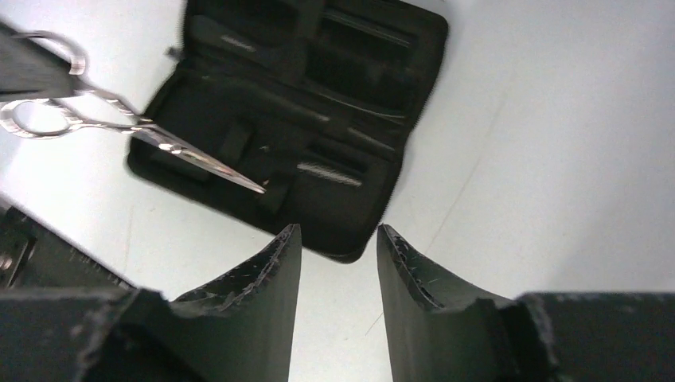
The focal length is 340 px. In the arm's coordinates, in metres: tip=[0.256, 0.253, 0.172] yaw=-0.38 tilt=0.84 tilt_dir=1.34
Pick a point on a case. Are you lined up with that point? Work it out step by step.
Case: pixel (296, 91)
Spot straight below the gripper: (366, 204)
Offset right in the image ≈ -0.059 m
Offset up in the image ≈ 0.095 m
Image right, in the arm's axes = (cos(yaw), sin(yaw)) = (cos(-0.38), sin(-0.38)) = (0.929, -0.371)
Image up, in the arm's axes = (-sin(yaw), cos(yaw)) = (0.371, 0.929)
Move = offset right × image right + offset up × image up = -0.059 × (0.929, -0.371) + 0.095 × (0.371, 0.929) = (-0.020, 0.110) m
Goal = tip + move = (0.256, 0.253) + (-0.020, 0.110) = (0.236, 0.363) m
Length of the move = √((-0.020)² + 0.110²) = 0.112 m
Lined up (within 0.02 m)? 0.112 ≥ 0.02, so no
